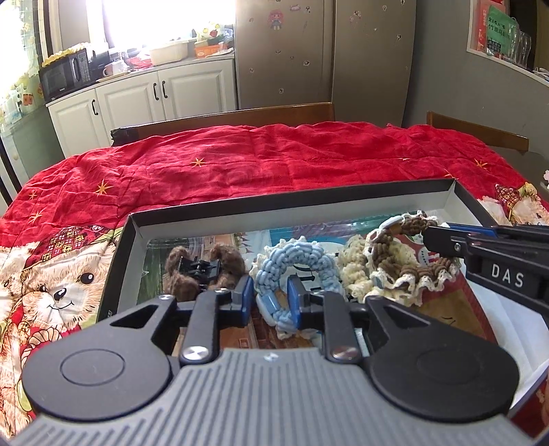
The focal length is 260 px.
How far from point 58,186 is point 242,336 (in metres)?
0.367

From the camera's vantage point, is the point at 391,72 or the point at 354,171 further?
the point at 391,72

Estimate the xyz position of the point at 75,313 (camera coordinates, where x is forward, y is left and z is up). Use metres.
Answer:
(0.154, 0.163, -0.079)

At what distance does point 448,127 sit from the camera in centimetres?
50.5

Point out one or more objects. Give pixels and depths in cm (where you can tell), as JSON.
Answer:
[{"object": "brown braided bracelet", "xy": [391, 259]}, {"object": "black box", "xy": [292, 202], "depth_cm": 20.7}, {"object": "blue braided bracelet", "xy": [294, 264]}, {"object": "green poster", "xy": [499, 33]}]

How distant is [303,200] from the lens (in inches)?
8.19

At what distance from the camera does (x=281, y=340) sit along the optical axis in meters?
0.146

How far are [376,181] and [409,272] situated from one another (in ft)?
0.515

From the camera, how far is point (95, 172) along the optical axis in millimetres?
297

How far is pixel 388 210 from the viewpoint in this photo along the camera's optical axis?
0.223m

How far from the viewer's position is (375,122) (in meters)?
1.246

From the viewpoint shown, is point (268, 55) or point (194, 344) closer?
point (194, 344)

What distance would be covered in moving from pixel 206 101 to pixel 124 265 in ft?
4.820

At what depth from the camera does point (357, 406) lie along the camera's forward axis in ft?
0.132

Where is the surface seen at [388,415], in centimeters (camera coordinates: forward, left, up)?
(3.6, -2.4, -4.0)

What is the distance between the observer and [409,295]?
144 millimetres

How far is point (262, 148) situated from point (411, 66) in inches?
50.32

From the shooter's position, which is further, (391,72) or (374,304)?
(391,72)
